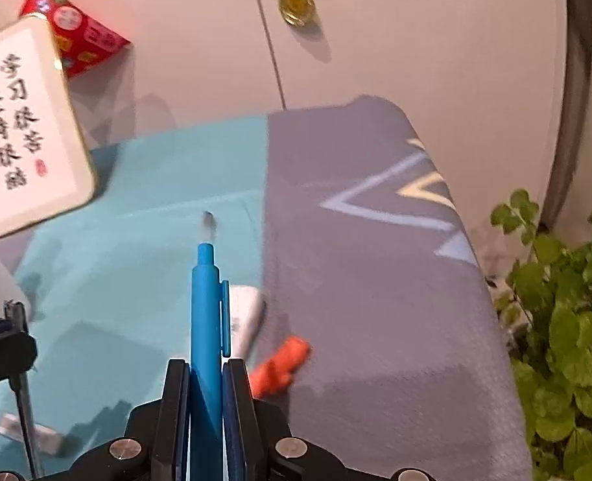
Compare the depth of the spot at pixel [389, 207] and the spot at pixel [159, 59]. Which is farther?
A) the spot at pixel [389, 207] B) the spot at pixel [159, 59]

B) the spot at pixel [159, 59]

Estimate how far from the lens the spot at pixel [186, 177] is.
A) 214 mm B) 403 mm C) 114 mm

B) 403 mm

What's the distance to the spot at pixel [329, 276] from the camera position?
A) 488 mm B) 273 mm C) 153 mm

B) 273 mm

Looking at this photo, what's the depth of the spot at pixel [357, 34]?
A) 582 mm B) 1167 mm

A) 582 mm

